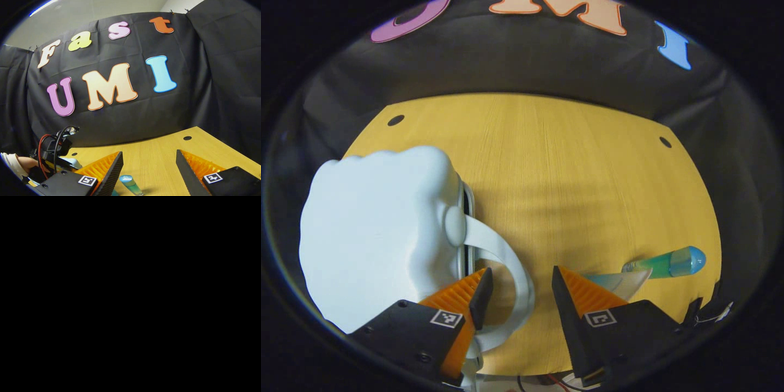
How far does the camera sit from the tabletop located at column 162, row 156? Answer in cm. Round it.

49 cm, roughly.

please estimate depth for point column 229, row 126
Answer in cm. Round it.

Roughly 57 cm from the viewpoint.

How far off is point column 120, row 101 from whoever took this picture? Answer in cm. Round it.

Estimated at 77 cm.

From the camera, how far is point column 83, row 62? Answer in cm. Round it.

Point column 83, row 62 sits about 77 cm away.

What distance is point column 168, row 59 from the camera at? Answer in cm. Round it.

76 cm or so.

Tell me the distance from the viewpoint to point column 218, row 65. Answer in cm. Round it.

Roughly 62 cm from the viewpoint.

